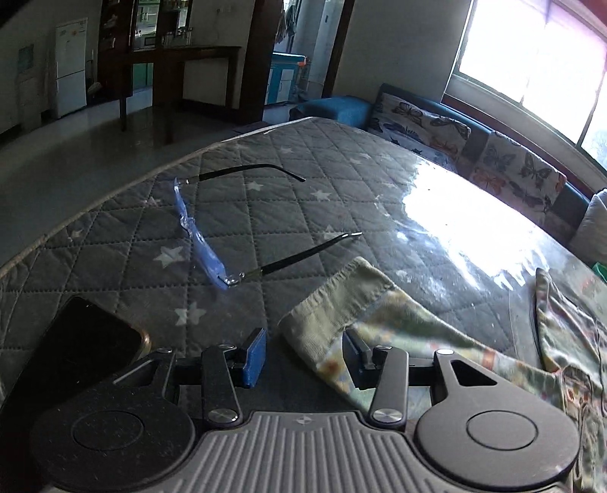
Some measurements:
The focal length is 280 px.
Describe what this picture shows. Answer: A gripper with two fingers reaches over a table holding a pair of glasses, a dark phone and a patterned garment, with a sofa, a window and a refrigerator in the room beyond.
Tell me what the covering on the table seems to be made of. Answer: Quilted fabric under clear plastic
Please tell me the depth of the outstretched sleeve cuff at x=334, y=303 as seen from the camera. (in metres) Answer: 0.20
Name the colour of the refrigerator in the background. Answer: White
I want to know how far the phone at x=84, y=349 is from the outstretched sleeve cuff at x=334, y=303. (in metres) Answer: 0.17
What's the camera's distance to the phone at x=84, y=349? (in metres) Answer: 0.13
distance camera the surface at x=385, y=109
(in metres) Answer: 1.55
